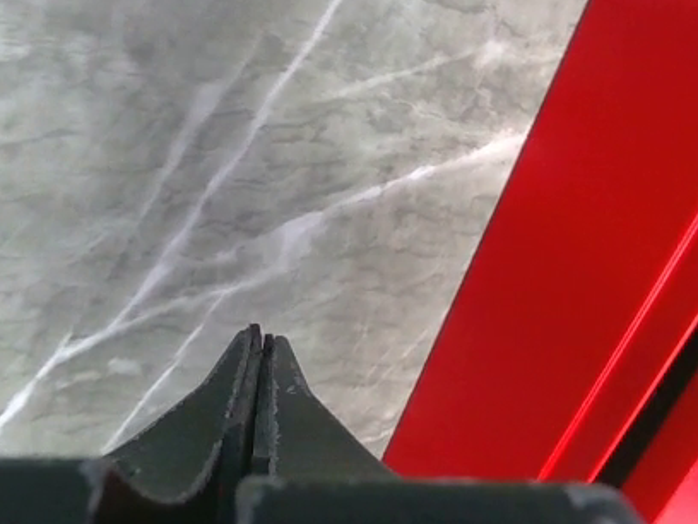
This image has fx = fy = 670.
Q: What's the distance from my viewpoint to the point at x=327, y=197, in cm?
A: Somewhere near 17.0cm.
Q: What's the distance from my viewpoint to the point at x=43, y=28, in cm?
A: Somewhere near 12.1cm.
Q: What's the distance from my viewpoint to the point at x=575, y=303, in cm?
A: Somewhere near 16.9cm.
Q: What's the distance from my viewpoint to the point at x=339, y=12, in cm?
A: Somewhere near 14.5cm.
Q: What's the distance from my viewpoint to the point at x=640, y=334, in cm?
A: Somewhere near 15.4cm.
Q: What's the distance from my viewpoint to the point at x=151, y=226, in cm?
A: Somewhere near 15.3cm.
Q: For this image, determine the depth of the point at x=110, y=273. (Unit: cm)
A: 15.5cm.
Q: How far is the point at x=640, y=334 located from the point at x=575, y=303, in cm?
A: The distance is about 1.8cm.
